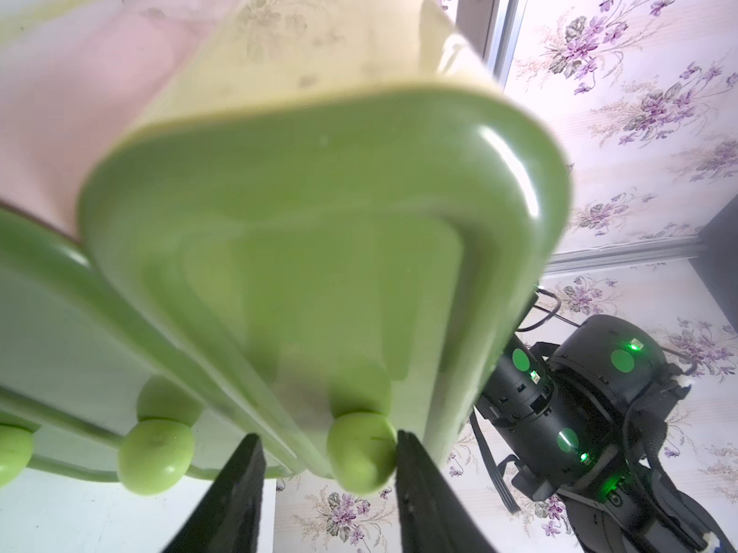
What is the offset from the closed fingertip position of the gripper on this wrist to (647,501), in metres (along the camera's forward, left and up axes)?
(0.115, -0.179, -0.080)

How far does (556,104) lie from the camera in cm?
49.8

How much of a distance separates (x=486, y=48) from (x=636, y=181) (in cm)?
46.9

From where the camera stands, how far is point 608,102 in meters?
0.512

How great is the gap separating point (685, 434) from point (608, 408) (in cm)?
60.2

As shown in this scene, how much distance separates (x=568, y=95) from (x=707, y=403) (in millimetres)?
615

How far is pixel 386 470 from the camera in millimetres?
91

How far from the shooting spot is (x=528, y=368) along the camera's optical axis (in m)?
0.229

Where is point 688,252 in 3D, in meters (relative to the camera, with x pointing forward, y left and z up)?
(0.793, -0.733, 0.052)

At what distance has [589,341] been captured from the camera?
266 millimetres

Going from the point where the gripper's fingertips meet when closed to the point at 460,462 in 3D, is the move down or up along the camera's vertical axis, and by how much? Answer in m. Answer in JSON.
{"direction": "down", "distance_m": 0.284}

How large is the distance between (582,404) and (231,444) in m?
0.243

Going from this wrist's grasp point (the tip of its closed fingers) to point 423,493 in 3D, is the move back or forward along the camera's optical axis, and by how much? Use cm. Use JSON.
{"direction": "back", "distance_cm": 2.4}

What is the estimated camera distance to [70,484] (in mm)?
173

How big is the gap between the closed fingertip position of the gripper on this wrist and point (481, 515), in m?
0.630

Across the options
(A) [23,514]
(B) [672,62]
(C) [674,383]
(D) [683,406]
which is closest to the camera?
(A) [23,514]

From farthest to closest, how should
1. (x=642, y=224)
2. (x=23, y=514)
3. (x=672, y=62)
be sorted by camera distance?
(x=642, y=224)
(x=672, y=62)
(x=23, y=514)

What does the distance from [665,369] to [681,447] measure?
22.23 inches

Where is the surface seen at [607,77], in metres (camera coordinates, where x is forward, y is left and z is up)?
(0.483, -0.343, 0.271)

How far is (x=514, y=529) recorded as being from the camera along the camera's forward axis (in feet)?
1.872

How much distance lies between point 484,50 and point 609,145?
341 millimetres

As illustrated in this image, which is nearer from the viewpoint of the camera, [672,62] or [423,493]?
[423,493]

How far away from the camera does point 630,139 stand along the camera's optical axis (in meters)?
0.571

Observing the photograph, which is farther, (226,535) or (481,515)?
(481,515)

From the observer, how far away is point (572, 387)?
0.822ft

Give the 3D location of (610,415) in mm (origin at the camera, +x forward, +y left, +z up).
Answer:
(235, -166, -91)

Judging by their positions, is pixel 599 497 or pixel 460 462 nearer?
pixel 599 497
